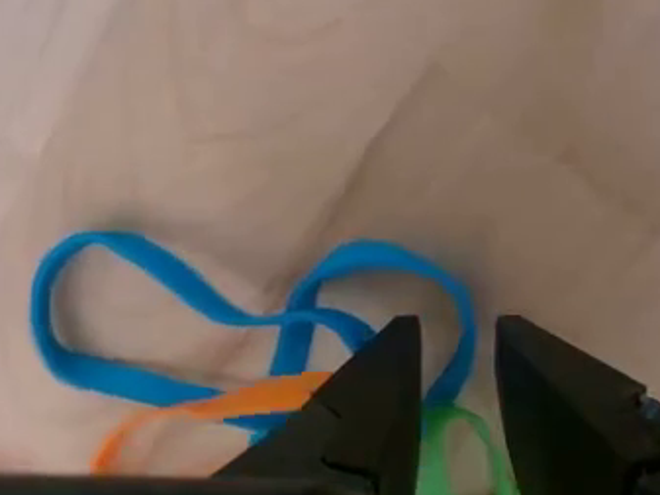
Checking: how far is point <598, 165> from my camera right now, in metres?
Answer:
The camera is 0.096 metres from point <598, 165>.
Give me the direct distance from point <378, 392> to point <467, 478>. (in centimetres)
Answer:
approx 5.3 centimetres
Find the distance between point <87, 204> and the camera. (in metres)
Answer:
Roughly 0.121 metres.
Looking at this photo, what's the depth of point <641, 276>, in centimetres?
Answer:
Estimated at 10.0 centimetres.
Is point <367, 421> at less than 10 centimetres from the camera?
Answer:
Yes
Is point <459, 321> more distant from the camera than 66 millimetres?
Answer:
Yes
